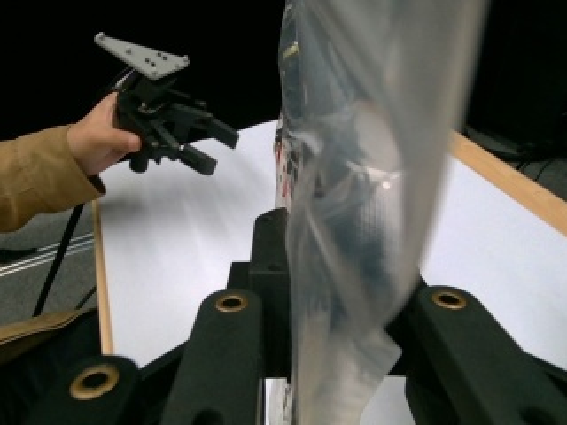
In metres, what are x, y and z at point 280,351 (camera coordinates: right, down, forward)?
(-0.001, 0.031, 0.085)

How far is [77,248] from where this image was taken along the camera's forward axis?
143.0 cm

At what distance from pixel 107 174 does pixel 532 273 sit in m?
0.59

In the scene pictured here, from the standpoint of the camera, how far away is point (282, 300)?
0.09m

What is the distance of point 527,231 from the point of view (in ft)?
1.49

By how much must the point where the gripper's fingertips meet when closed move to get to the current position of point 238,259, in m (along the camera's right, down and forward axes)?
(-0.062, 0.049, 0.346)

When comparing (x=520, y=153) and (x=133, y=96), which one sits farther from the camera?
(x=520, y=153)

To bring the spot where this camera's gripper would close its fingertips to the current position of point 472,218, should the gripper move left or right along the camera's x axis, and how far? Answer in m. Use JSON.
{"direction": "right", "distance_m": 0.225}

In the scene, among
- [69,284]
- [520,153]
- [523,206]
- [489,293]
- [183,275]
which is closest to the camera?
[489,293]

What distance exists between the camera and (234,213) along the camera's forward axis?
0.52m

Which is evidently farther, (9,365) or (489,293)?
(9,365)

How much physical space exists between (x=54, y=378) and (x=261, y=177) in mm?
369

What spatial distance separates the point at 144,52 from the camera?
0.42 metres

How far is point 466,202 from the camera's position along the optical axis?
1.632 ft

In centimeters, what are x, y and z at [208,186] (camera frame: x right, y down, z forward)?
(-11.0, -3.8, 56.4)

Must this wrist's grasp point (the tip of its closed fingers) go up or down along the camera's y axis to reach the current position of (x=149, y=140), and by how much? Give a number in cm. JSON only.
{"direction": "up", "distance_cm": 8.4}

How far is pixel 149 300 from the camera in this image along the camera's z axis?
0.42 m

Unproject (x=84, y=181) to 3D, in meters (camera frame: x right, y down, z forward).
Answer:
(-0.238, -0.037, 0.458)

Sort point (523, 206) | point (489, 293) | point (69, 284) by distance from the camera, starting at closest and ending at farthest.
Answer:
point (489, 293), point (523, 206), point (69, 284)

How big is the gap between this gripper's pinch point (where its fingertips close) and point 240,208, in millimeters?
418

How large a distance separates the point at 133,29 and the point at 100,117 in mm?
788

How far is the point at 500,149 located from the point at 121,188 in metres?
1.63

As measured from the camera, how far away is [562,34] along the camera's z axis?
4.263 ft

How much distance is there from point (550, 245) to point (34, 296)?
4.748 feet

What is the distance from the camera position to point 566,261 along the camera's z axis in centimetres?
41.8

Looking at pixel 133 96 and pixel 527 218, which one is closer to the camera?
pixel 133 96

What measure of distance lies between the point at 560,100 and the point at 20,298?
2037 mm
